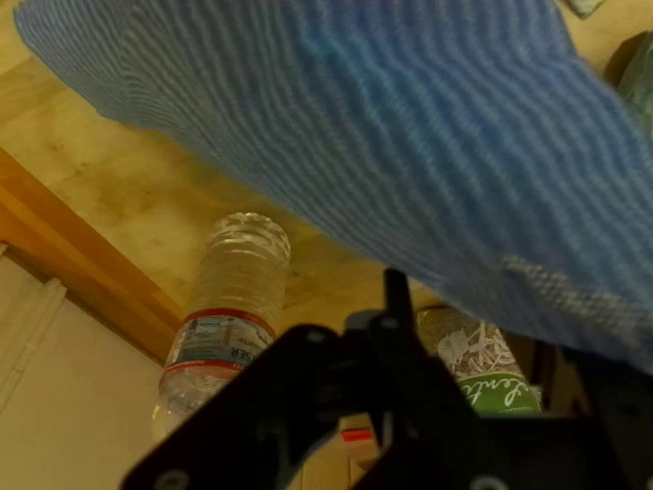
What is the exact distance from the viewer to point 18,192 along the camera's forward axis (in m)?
1.529

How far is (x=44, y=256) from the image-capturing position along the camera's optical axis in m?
1.689

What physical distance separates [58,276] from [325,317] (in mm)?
1582

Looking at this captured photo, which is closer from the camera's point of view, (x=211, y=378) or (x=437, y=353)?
(x=211, y=378)

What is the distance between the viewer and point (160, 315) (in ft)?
6.084

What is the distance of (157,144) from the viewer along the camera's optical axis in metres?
0.335

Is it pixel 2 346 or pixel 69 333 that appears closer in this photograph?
pixel 2 346

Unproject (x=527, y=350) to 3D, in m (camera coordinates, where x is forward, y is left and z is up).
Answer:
(0.136, -0.056, -0.029)

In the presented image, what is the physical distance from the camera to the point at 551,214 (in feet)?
0.329

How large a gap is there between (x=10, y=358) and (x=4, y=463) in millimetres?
294

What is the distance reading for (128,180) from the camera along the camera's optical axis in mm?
354

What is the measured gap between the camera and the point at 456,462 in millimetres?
72

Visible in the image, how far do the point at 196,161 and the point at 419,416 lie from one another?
289 mm

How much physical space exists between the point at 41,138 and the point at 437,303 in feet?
1.039

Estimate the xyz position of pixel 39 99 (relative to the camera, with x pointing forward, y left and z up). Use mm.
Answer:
(315, 173, 88)

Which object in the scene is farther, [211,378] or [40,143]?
[40,143]

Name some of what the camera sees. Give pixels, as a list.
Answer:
- fabric (398,137)

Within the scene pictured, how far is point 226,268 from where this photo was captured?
32.4cm
